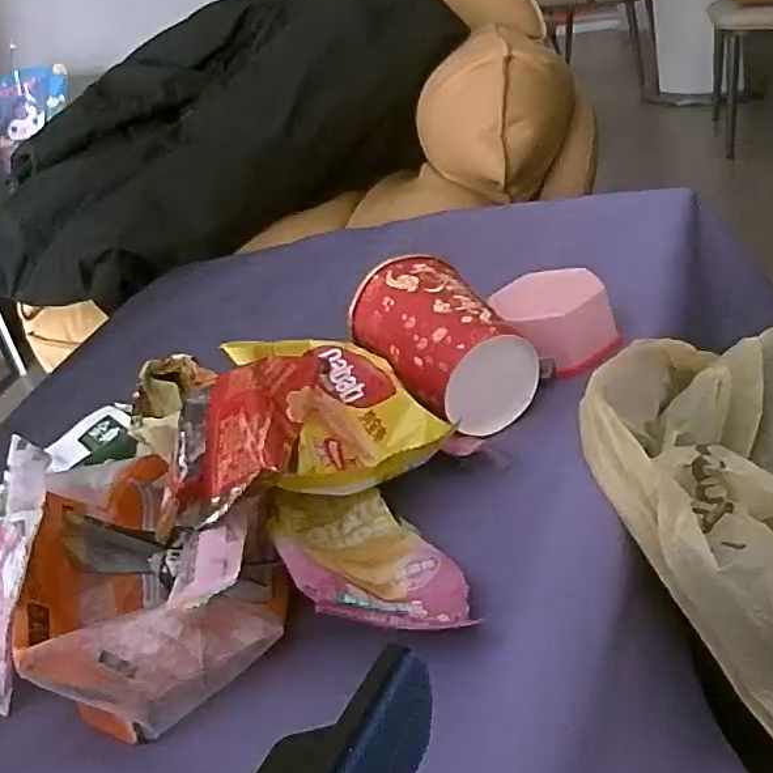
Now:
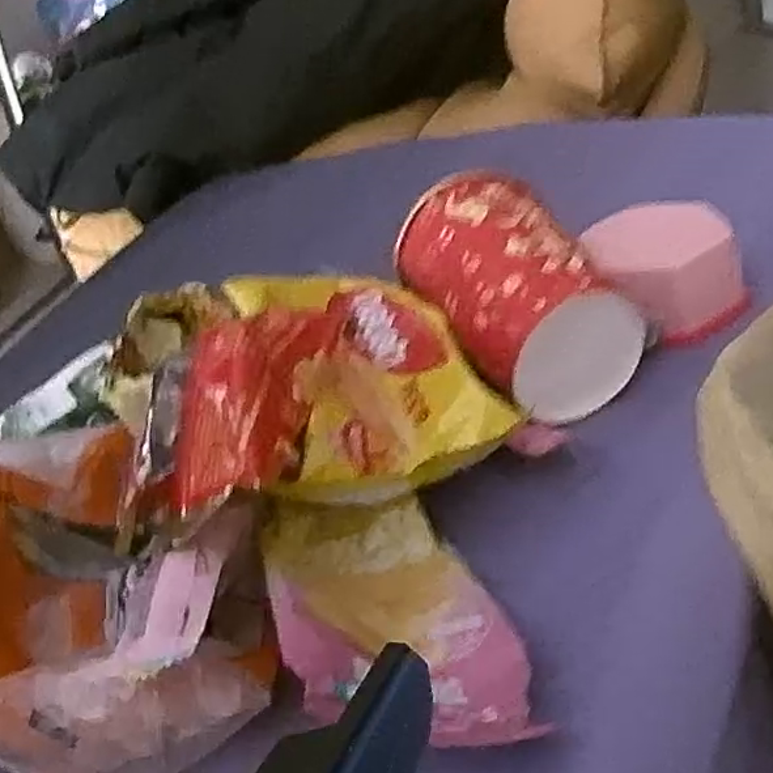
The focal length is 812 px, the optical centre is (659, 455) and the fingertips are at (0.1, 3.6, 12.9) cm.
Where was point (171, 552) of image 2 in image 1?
[206, 530]
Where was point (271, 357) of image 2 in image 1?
[271, 391]
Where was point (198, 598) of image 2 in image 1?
[232, 554]
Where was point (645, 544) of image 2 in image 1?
[548, 510]
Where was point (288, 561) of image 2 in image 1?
[291, 534]
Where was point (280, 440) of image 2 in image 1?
[285, 443]
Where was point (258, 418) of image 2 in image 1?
[269, 429]
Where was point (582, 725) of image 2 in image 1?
[508, 624]
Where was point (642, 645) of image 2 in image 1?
[548, 572]
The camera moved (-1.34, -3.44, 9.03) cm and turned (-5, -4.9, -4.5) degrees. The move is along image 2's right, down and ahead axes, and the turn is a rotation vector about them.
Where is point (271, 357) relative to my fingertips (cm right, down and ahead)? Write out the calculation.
Match in image 1: (271, 391)
Lens distortion: too large to triangulate
Estimated depth ≈ 20.5 cm
Right of the camera ≈ -10.7 cm
Down from the camera ≈ -2.7 cm
Offset = (right, down, depth) − fingertips = (-10.7, -2.7, 20.5) − (0.1, 3.6, 12.9) = (-10.8, -6.3, 7.6) cm
Between the fingers? no
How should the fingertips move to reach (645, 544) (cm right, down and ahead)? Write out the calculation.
Match in image 1: (548, 510)
Lens distortion: small
With the camera's turn undone = (548, 510) rotated by (5, 4.9, 4.5) degrees = (617, 433)
Parallax in y = 433 − 544 = -111 px
Pixels from centre = 433 − 455 = -22 px
Depth = (focal length × move down − pixels from centre × move ahead) ÷ parallax = (812 × (-3.44) − (-22) × 9.03) ÷ (-111) = (-2793.28 − (-198.66)) ÷ (-111) = -2594.62 ÷ (-111) = 23.4 cm
Right of the camera = (x − centre x) × depth ÷ focal length = (645 − 659) × 23.4 ÷ 812 = -0.4 cm
Down from the camera = (y − centre y) × depth ÷ focal length = (544 − 455) × 23.4 ÷ 812 = 2.6 cm
Offset = (right, down, depth) − fingertips = (-0.4, 2.6, 23.4) − (0.1, 3.6, 12.9) = (-0.5, -1.0, 10.5) cm
Between the fingers? no
